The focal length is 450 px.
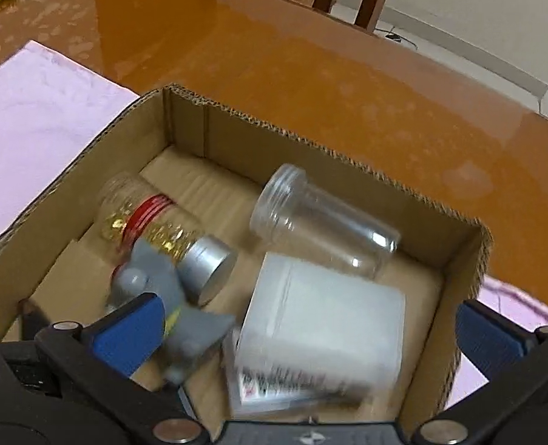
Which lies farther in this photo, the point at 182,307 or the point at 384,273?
the point at 384,273

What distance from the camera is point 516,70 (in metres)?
1.796

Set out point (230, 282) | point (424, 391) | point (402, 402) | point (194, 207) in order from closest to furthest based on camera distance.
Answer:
1. point (424, 391)
2. point (402, 402)
3. point (230, 282)
4. point (194, 207)

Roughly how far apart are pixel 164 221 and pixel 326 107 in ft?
0.744

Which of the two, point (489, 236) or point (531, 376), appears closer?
point (531, 376)

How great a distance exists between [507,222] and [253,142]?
0.238 metres

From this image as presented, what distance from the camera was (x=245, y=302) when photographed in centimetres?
29.1

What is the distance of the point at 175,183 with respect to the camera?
336 mm

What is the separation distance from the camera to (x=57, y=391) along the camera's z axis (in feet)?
0.280

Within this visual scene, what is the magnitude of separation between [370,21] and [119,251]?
24.50 inches

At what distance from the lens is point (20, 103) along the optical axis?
38.1 cm

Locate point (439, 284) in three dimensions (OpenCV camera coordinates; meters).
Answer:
(0.120, 0.046, 0.312)

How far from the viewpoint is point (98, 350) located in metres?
0.099

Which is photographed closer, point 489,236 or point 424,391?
point 424,391

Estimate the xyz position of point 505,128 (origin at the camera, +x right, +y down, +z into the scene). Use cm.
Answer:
(25.5, -10.3, 44.5)

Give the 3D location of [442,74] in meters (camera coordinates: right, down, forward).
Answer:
(0.197, -0.174, 0.484)

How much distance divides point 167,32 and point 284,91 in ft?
0.522

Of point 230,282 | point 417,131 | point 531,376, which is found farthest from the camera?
point 417,131

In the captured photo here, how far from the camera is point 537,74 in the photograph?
1761 millimetres

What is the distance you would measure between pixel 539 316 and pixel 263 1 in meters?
0.473

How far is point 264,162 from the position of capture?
0.324m

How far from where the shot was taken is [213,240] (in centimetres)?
26.8

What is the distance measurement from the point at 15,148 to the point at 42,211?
0.148 metres
